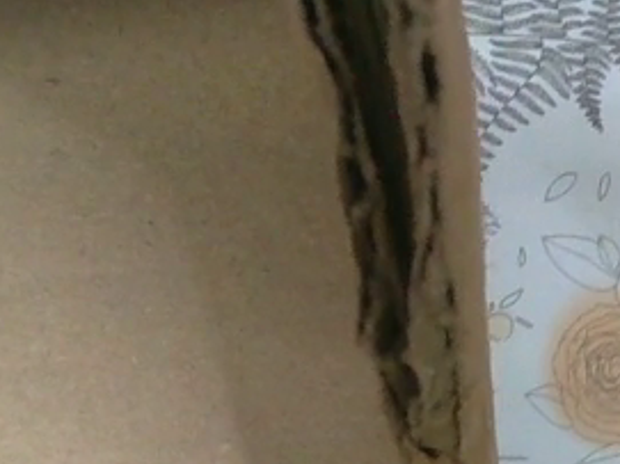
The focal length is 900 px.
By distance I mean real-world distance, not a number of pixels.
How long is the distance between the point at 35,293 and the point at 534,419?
0.529 ft

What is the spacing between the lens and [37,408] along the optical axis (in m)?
0.14

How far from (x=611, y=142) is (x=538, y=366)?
2.84 inches

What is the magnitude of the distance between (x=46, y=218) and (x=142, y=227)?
0.044ft

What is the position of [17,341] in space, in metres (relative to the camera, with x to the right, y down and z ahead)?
(-0.041, 0.016, 0.136)

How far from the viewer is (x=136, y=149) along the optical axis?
0.13 meters

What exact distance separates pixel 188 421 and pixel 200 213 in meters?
0.03

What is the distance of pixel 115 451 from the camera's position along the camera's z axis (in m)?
0.14

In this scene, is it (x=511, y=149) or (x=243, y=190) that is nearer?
(x=243, y=190)

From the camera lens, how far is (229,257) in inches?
5.15

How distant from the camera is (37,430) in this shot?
138mm

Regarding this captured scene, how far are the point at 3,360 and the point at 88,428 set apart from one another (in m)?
0.01

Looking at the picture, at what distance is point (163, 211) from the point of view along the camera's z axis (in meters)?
0.13

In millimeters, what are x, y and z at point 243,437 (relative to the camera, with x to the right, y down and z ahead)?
(-9, 30, 135)

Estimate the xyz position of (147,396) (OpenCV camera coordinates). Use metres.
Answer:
(-0.023, 0.024, 0.135)

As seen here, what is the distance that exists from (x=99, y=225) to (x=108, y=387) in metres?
0.02

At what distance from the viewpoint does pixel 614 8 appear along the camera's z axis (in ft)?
0.89

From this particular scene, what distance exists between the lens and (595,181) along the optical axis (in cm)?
26.1

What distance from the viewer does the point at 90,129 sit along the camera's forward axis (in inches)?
5.13
